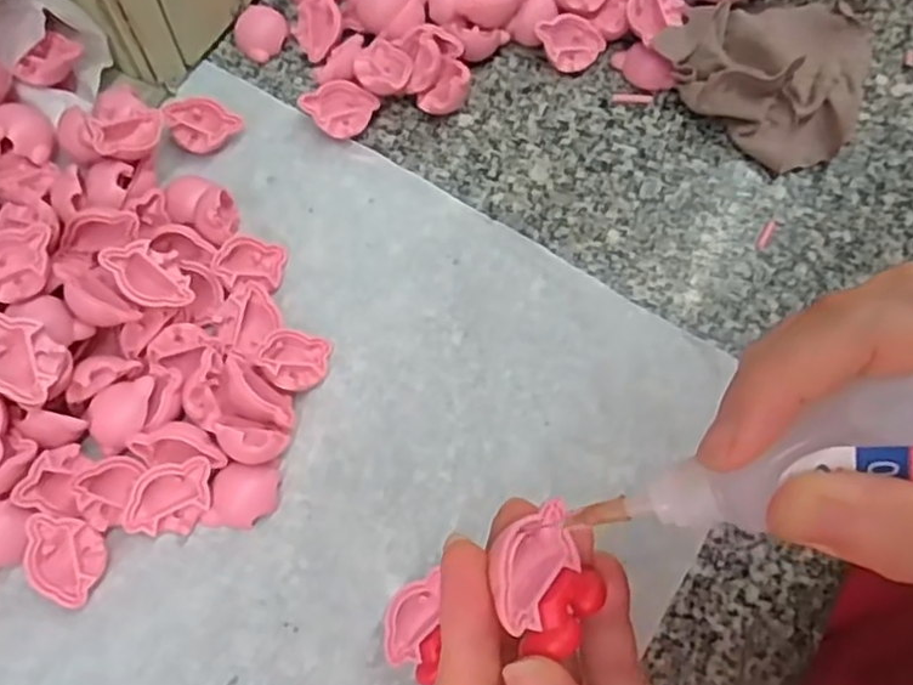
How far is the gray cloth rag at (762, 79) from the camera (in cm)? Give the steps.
Edges: (652, 45), (872, 45)
Physical span ≈ 11.4 cm
Span in the image = 872 − 652 = 220 px
Focal length ≈ 770 px
Distance = focal length × physical span ÷ span in the image = 770 × 11.4 ÷ 220 = 39.9 cm
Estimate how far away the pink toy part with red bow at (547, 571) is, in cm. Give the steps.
Edges: (511, 523), (575, 654)
Physical span ≈ 3.9 cm
Span in the image = √((575 − 511)² + (654 − 523)²) = 146 px
Distance = focal length × physical span ÷ span in the image = 770 × 3.9 ÷ 146 = 20.6 cm
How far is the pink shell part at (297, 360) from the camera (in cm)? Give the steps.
Edges: (259, 351), (327, 372)
Physical span ≈ 3.1 cm
Span in the image = √((327 − 259)² + (372 − 351)²) = 71 px
Distance = focal length × physical span ÷ span in the image = 770 × 3.1 ÷ 71 = 33.6 cm
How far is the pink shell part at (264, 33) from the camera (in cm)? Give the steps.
Edges: (274, 8), (246, 57)
Physical span ≈ 3.0 cm
Span in the image = √((274 − 246)² + (57 − 8)²) = 56 px
Distance = focal length × physical span ÷ span in the image = 770 × 3.0 ÷ 56 = 41.2 cm
